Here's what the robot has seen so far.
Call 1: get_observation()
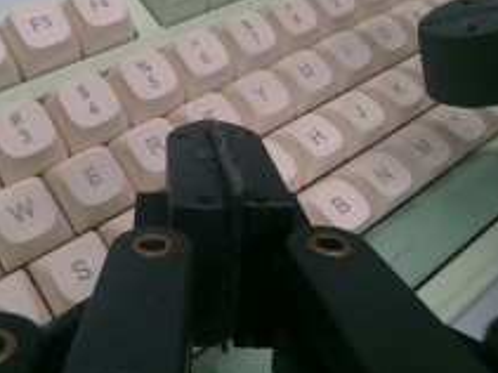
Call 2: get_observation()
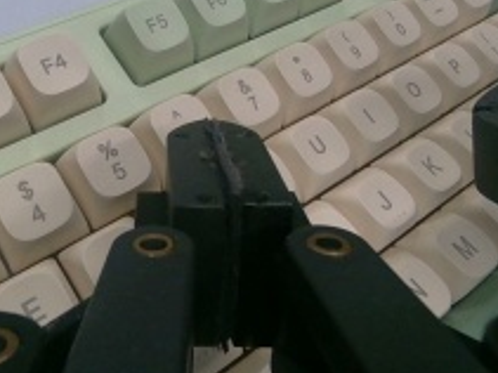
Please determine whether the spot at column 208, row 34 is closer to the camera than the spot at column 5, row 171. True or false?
False

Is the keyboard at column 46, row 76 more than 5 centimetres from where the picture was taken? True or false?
True

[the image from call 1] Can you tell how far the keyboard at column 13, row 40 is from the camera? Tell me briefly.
The keyboard at column 13, row 40 sits about 12.7 centimetres away.

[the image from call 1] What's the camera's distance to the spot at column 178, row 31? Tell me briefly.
Close to 15.6 centimetres.

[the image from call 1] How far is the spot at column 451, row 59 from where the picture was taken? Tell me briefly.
I'd say 13.1 centimetres.

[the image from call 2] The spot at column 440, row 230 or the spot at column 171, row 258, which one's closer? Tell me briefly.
Pretty sure it's the spot at column 171, row 258.

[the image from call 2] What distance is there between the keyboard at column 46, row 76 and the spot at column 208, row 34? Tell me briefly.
About 4.4 centimetres apart.

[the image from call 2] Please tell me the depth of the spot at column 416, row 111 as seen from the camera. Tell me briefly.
It's 14.5 centimetres away.

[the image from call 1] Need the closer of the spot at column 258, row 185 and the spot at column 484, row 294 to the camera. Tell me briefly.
It's the spot at column 258, row 185.

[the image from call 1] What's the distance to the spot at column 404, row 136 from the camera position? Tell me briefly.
Estimated at 16.2 centimetres.

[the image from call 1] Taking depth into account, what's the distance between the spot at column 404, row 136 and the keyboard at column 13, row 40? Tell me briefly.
Straight line: 11.6 centimetres.

